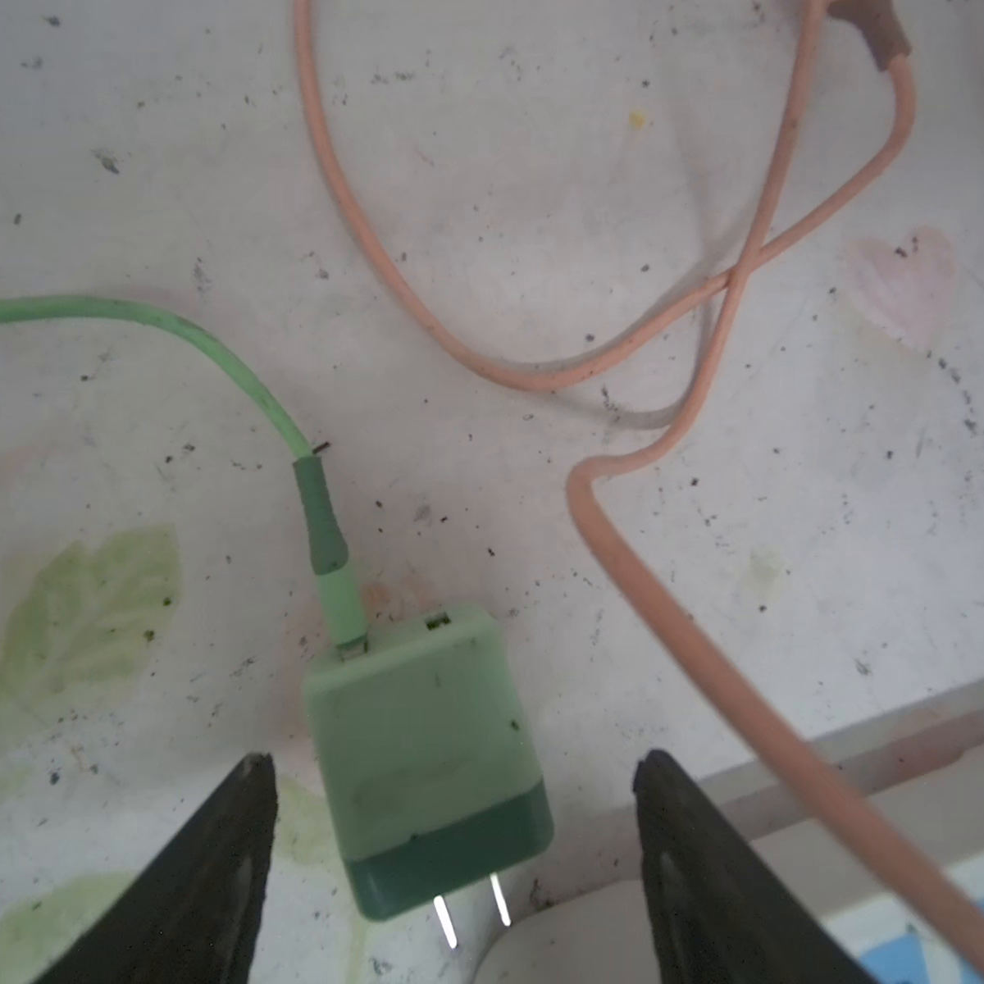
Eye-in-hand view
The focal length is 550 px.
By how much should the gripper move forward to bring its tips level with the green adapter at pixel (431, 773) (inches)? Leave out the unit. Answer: 0.3
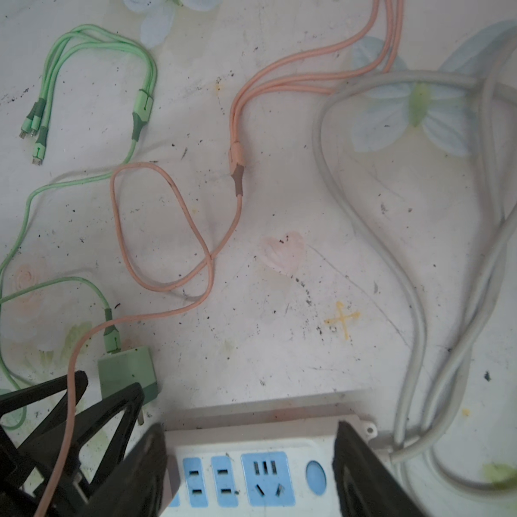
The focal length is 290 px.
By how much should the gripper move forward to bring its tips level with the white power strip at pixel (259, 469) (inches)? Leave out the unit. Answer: 2.5
